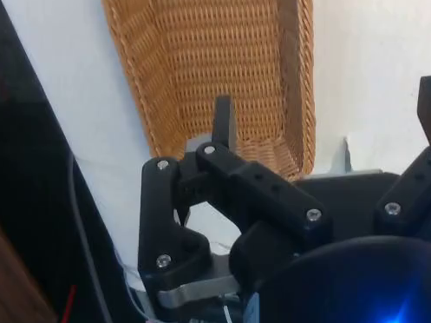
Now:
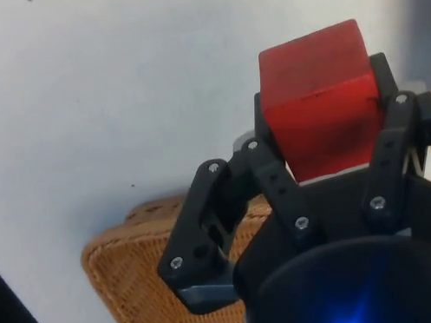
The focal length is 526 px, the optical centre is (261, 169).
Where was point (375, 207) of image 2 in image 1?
moved
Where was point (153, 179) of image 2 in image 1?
out of view
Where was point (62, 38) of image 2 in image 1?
out of view
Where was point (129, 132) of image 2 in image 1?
out of view
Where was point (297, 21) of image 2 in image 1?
out of view
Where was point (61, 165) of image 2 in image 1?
out of view
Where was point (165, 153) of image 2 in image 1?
out of view
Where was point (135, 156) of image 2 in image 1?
out of view
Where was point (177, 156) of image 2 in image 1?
out of view
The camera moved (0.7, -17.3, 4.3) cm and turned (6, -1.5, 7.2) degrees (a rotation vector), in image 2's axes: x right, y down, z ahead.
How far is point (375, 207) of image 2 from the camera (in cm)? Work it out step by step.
Match in image 1: it moved, so can't triangulate
Estimated depth ≈ 13.5 cm
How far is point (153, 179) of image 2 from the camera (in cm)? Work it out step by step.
Match in image 1: out of view, so can't triangulate
Estimated depth ≈ 49.5 cm
